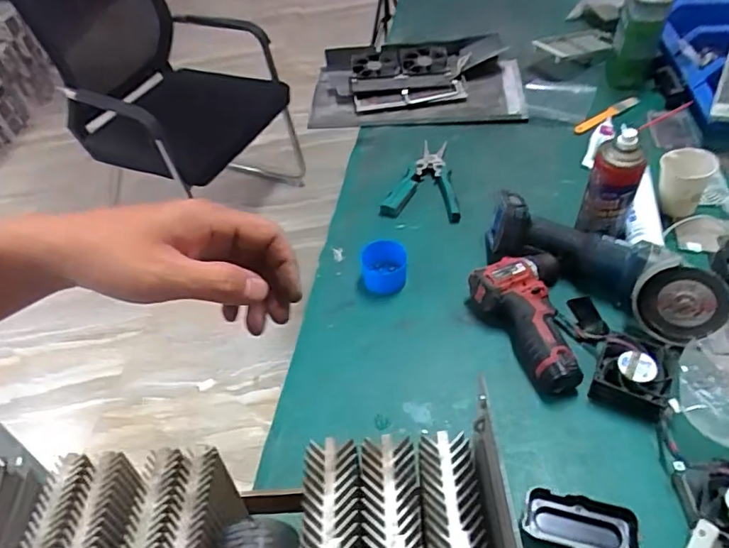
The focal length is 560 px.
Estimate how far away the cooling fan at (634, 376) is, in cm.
66.6
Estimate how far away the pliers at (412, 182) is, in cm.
93.8
